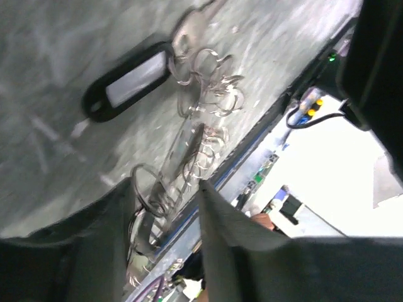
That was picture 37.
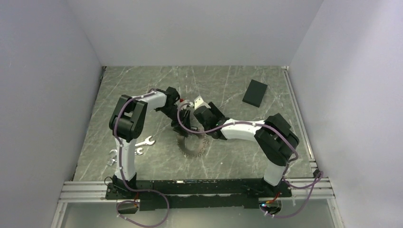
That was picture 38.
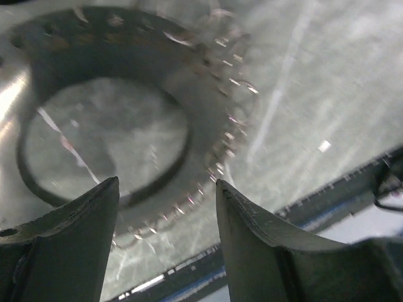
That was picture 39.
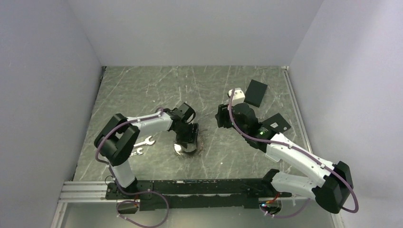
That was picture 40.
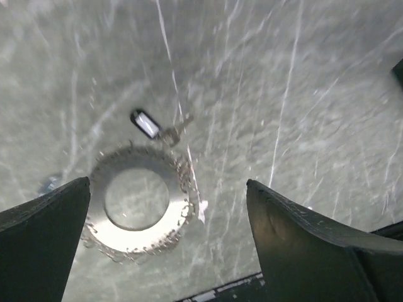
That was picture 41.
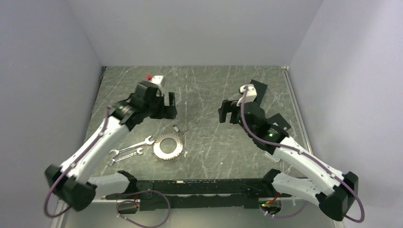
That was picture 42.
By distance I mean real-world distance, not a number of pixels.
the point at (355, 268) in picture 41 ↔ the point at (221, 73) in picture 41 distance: 34.3 centimetres
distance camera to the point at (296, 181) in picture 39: 26.3 centimetres
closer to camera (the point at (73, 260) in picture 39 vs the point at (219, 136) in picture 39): the point at (73, 260) in picture 39
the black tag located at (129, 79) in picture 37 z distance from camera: 11.5 centimetres
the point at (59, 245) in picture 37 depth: 5.8 centimetres
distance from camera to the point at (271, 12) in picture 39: 13.5 centimetres
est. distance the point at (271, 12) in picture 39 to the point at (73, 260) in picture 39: 13.6 centimetres
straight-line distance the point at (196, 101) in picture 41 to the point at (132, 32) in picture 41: 12.0 centimetres
